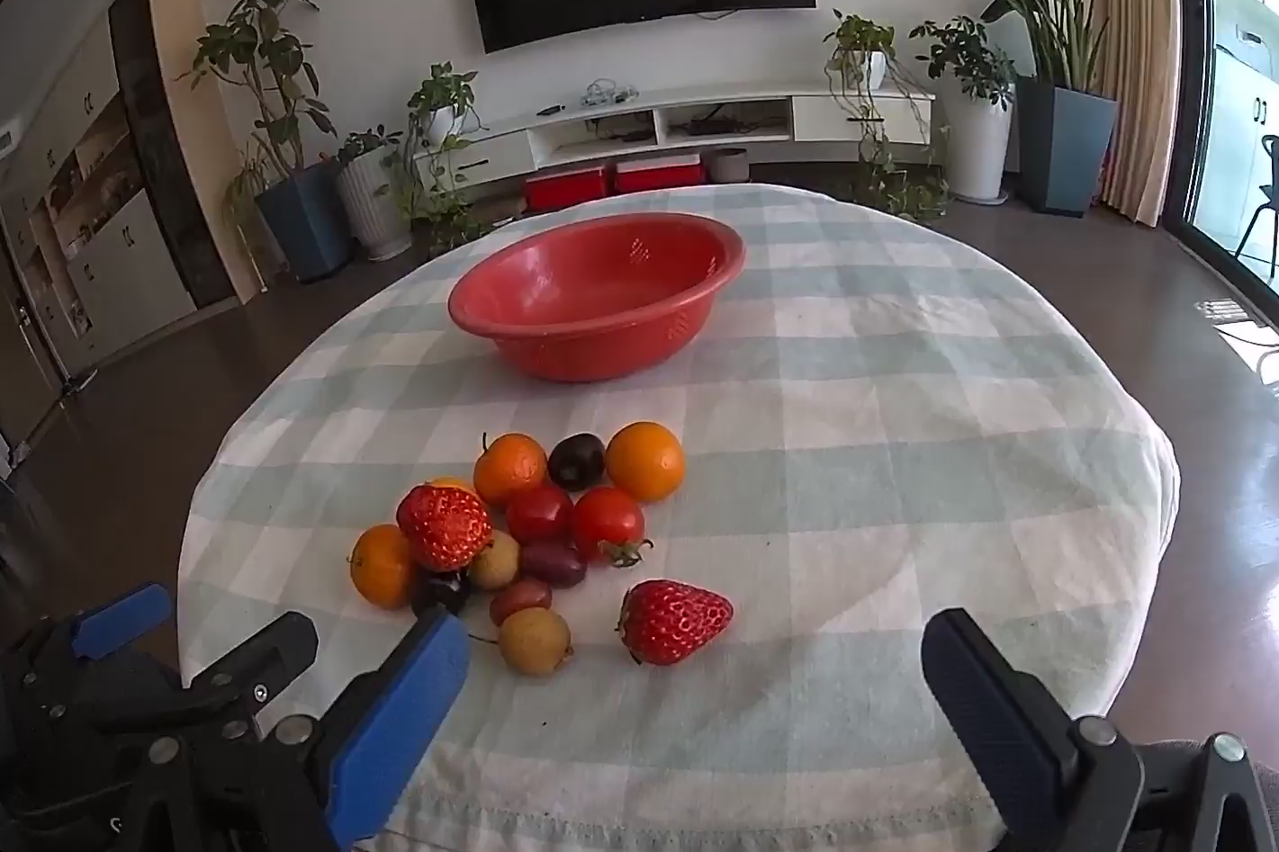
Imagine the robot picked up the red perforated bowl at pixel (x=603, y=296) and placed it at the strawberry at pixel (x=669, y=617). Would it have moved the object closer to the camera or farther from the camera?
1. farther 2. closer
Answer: 2
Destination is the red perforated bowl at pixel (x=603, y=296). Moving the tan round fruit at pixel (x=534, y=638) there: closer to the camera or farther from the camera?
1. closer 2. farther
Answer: 2
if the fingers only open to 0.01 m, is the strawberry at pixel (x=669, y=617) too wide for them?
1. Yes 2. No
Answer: 1
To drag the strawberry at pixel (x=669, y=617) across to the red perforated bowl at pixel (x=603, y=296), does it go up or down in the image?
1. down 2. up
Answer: 2
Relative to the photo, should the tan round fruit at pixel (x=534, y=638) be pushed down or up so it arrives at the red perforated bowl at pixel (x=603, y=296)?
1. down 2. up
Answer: 2
